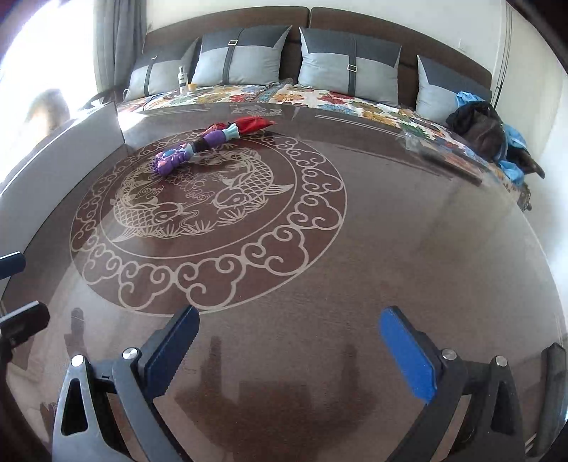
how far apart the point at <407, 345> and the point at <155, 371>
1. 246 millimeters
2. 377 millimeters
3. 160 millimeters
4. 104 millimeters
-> 4
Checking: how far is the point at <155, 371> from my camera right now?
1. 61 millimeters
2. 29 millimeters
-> 1
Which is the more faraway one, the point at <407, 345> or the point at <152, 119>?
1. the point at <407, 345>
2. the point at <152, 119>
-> 2
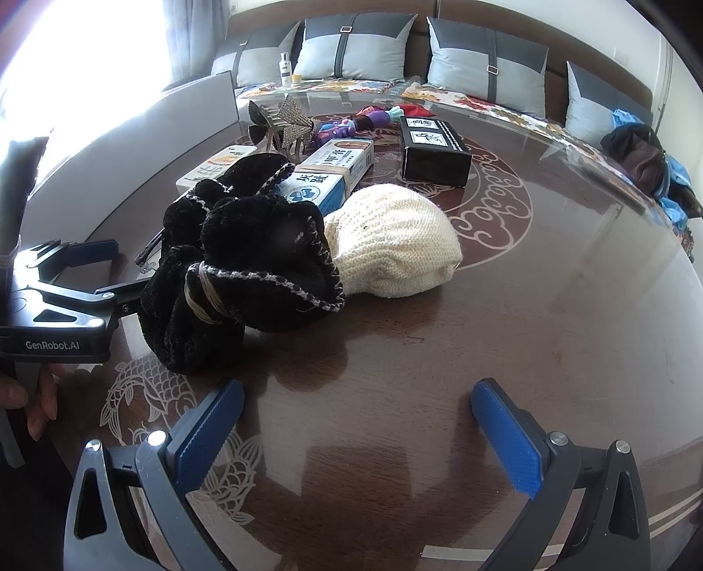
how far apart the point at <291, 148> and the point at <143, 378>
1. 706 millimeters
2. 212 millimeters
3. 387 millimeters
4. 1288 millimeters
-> 2
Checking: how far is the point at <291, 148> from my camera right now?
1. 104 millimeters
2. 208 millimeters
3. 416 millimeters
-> 2
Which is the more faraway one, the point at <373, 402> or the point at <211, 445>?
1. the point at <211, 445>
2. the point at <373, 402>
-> 2
